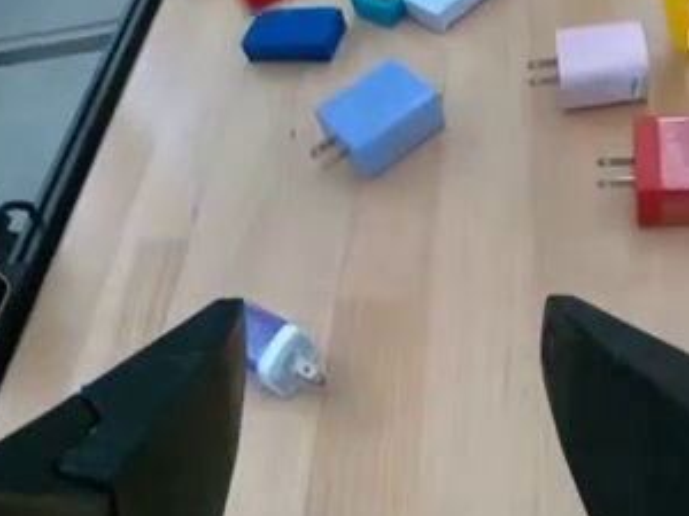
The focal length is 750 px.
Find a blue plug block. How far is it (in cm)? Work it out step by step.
Pixel: (377, 118)
Endpoints: (341, 146), (426, 83)
Apparent size = √((426 − 341)² + (146 − 83)²) = 106 px
True size ≈ 5.7 cm
Distance from the camera = focal length × true size ÷ apparent size = 750 × 5.7 ÷ 106 = 40.3 cm
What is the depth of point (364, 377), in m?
0.337
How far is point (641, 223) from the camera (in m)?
0.335
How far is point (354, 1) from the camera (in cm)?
48.6
